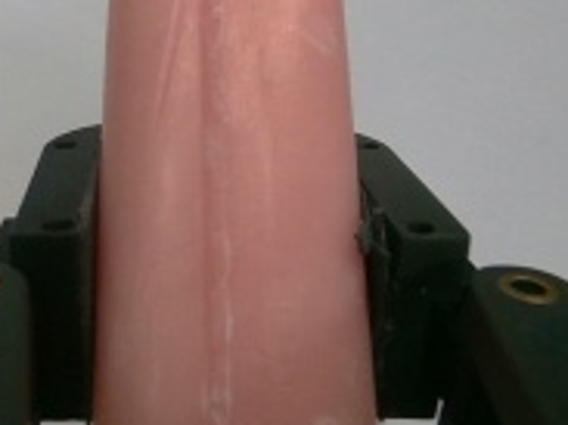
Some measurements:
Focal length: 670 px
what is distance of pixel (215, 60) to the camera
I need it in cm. roughly 9 centimeters
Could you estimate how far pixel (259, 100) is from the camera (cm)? roughly 9 centimeters
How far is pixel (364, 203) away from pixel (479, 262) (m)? roughly 0.15 meters
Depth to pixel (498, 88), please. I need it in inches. roughly 11 inches
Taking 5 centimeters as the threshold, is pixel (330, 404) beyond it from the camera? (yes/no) yes
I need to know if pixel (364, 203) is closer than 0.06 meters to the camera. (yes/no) no
